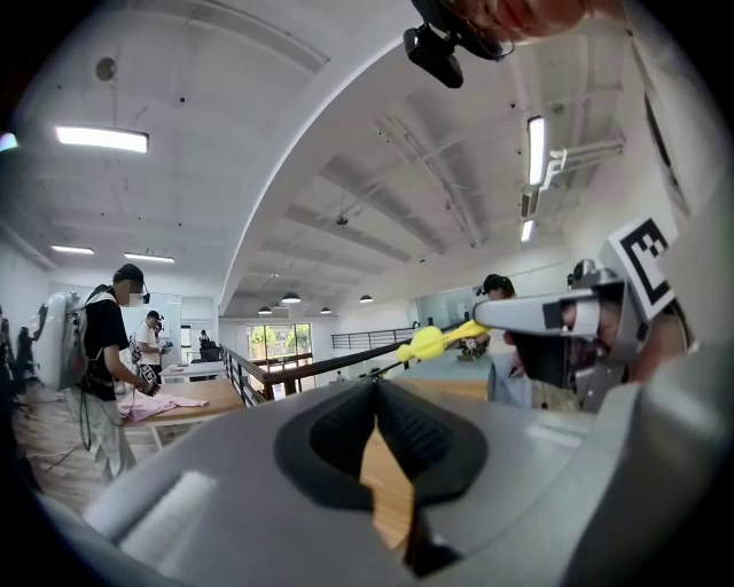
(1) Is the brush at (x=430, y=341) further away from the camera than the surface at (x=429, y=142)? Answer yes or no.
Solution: No
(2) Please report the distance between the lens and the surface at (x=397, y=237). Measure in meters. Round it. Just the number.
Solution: 4.9
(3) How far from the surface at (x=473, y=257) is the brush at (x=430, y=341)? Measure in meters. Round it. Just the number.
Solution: 6.2
